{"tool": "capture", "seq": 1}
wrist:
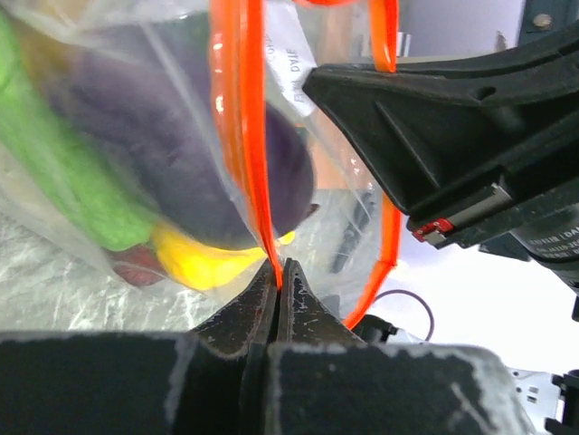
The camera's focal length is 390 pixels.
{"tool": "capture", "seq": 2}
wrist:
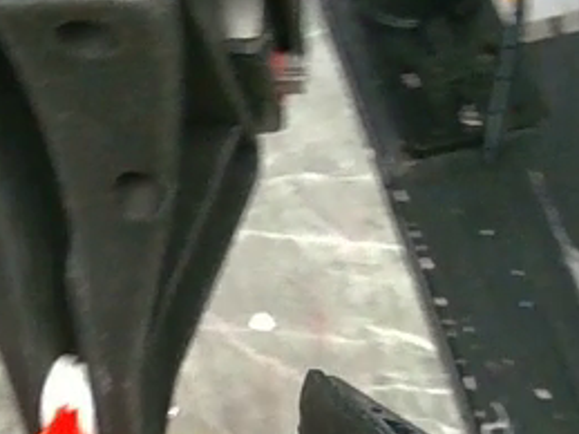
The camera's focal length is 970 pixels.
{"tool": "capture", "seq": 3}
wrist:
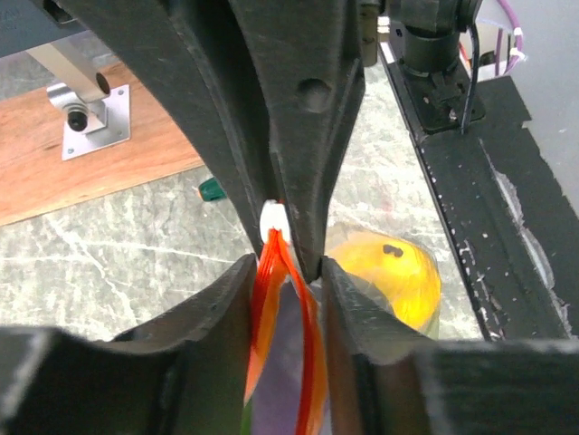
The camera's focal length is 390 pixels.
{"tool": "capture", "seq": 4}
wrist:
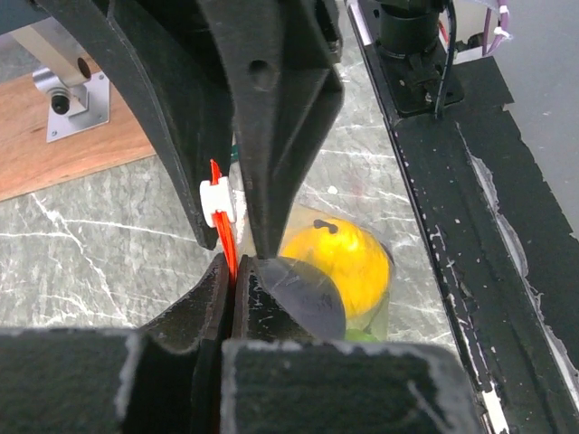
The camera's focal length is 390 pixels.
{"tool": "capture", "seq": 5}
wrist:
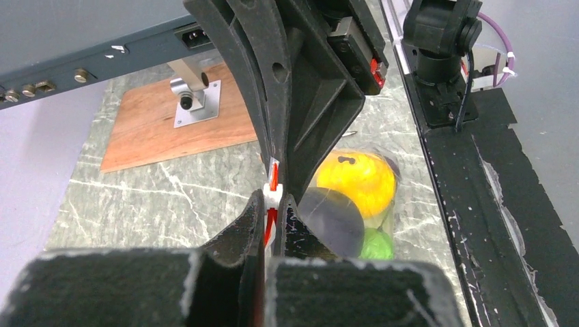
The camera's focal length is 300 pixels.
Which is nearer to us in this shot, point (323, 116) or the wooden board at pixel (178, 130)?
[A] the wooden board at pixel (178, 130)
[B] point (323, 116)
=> B
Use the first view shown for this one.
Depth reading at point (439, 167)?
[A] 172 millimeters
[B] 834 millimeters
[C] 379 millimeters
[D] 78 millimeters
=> A
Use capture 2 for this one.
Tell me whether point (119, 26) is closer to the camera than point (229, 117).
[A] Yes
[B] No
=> A
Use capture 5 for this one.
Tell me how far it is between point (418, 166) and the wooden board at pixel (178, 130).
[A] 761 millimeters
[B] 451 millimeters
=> B
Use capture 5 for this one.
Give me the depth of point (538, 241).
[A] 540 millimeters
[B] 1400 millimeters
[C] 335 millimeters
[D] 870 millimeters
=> C
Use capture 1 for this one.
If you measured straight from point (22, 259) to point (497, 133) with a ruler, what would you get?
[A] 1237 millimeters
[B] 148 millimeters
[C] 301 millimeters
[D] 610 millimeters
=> C
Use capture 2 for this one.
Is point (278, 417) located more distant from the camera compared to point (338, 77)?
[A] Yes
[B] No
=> B
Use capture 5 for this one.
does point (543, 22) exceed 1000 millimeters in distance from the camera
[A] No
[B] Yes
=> A
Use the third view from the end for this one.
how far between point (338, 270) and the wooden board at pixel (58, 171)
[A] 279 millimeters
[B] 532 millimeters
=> B
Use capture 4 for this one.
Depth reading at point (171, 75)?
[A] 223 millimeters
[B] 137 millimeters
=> B
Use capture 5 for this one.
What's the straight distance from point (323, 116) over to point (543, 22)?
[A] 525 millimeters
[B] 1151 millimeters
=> A
